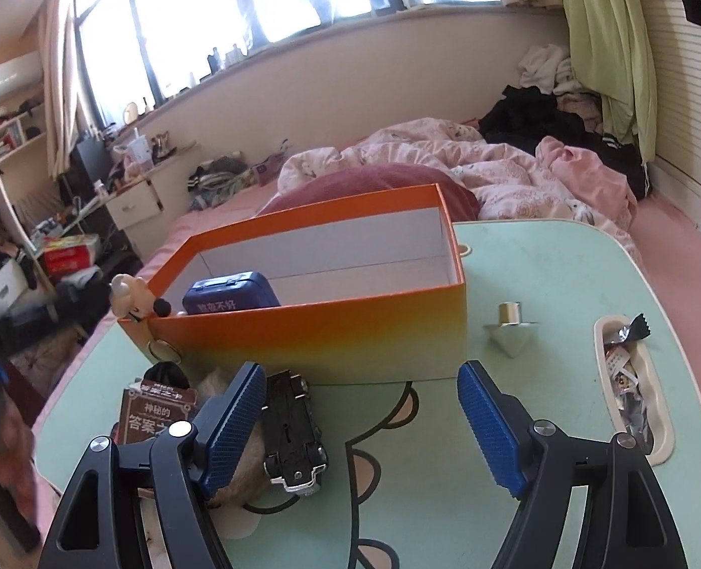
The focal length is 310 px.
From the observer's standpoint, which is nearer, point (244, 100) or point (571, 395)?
point (571, 395)

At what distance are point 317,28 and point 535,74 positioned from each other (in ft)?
3.020

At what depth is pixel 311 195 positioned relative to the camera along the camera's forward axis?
382 mm

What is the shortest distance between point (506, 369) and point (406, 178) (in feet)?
0.844

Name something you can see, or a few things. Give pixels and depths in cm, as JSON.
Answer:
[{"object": "green table", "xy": [538, 294], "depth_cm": 19.6}, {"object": "blue case", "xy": [232, 294], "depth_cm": 17.9}, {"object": "orange box", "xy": [342, 329], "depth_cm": 14.8}]

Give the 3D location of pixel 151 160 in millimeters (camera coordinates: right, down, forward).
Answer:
(-895, -552, 1103)

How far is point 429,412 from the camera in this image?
0.505ft

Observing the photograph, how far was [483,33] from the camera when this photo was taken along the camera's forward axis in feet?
2.738

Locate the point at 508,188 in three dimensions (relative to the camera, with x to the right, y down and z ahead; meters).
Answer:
(0.246, -0.152, 0.426)

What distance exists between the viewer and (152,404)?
0.415 ft

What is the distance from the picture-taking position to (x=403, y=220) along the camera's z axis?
24.9 cm

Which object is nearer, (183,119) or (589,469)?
(589,469)

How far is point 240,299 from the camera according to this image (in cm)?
17.9

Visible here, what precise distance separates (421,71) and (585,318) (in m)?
1.222

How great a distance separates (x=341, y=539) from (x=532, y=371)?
0.137m

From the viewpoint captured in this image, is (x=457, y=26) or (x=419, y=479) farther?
(x=457, y=26)

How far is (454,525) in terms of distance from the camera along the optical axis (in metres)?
0.102

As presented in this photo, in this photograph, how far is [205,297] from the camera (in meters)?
0.183
